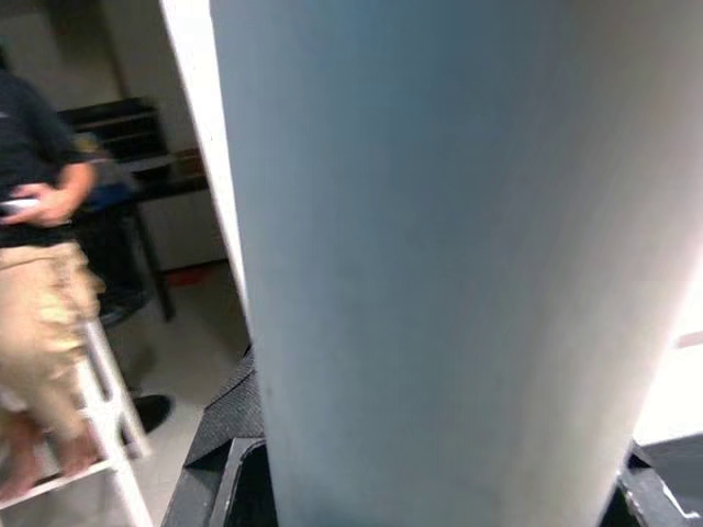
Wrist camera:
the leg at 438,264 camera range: 4.7 cm
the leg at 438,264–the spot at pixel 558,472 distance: 3.7 cm
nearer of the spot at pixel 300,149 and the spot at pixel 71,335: The spot at pixel 300,149
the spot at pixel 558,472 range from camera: 6.0 cm
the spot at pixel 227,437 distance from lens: 6.7 cm
